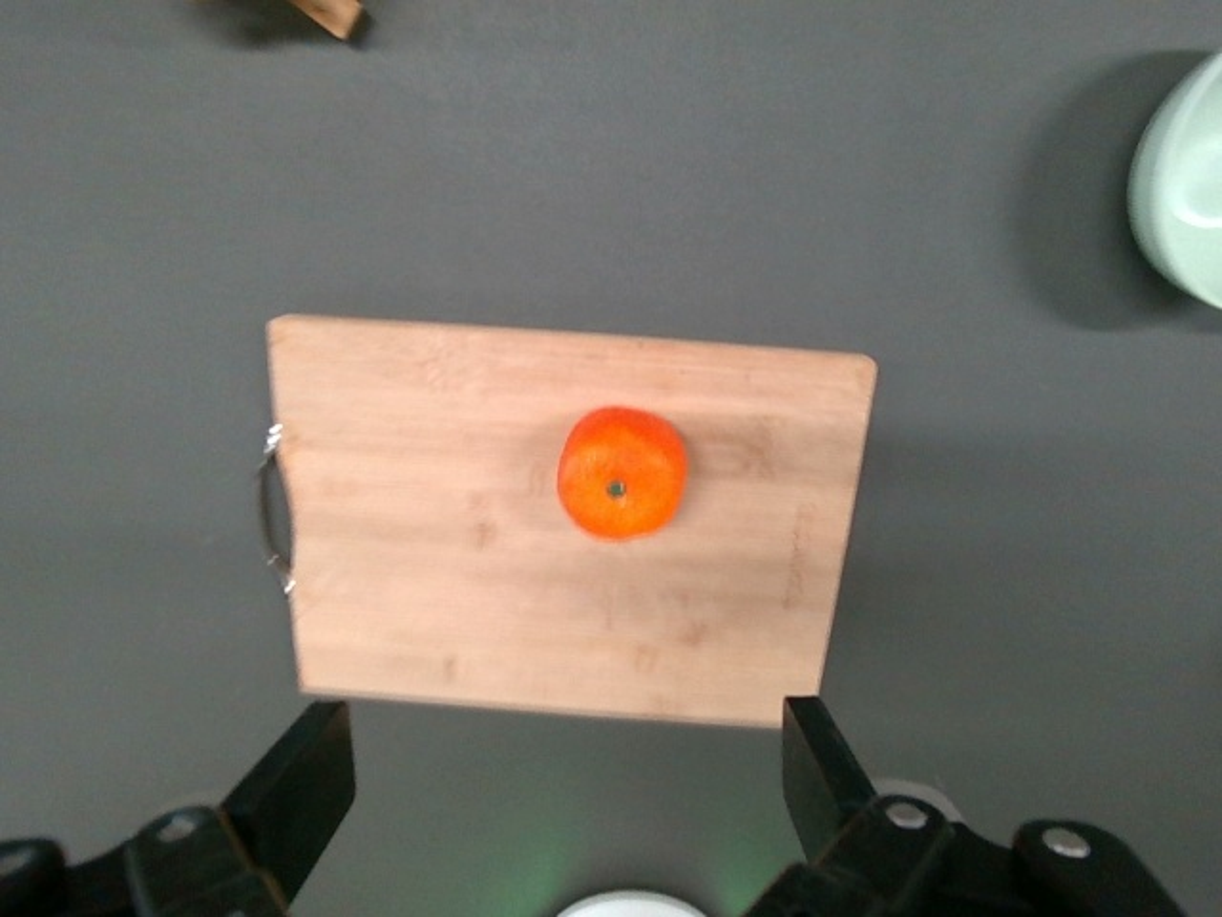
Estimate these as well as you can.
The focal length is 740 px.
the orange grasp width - 6.4 centimetres
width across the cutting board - 32.7 centimetres
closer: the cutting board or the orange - The orange
